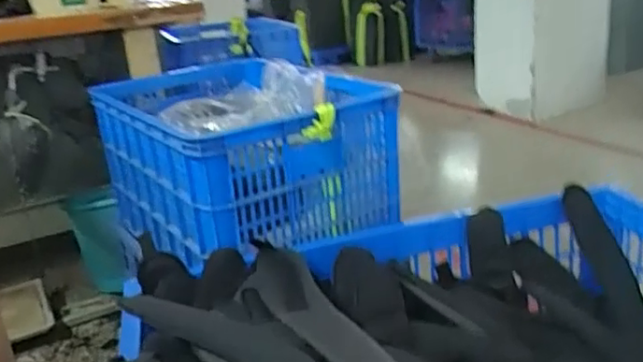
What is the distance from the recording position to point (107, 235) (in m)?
1.605

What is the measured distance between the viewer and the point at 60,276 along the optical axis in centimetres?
175.9

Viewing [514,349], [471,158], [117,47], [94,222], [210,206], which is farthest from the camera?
[471,158]

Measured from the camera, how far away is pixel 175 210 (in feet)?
3.524

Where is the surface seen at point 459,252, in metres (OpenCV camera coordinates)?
(0.231, 0.119, 1.024)

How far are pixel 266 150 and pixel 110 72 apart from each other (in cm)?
67.1

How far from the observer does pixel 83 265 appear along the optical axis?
171.4cm

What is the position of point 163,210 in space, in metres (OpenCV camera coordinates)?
(-0.284, 0.053, 1.128)

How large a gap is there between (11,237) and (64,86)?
460mm

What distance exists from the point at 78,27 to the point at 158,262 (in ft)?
2.440

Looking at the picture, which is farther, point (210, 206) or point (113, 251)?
point (113, 251)

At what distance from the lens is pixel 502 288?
104.4 cm

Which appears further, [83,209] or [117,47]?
[83,209]

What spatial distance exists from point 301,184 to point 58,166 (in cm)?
103.5

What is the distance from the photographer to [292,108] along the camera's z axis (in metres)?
1.036

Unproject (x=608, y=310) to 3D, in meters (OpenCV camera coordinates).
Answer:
(0.498, 0.224, 1.051)

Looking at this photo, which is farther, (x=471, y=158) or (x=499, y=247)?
(x=471, y=158)

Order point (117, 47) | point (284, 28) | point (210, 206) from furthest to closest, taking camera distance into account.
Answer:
point (284, 28) → point (117, 47) → point (210, 206)

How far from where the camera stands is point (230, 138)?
0.922 meters

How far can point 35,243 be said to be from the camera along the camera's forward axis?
1.749 m

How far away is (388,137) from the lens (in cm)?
113.0

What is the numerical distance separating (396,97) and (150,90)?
2.043 ft

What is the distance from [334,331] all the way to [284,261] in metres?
0.202
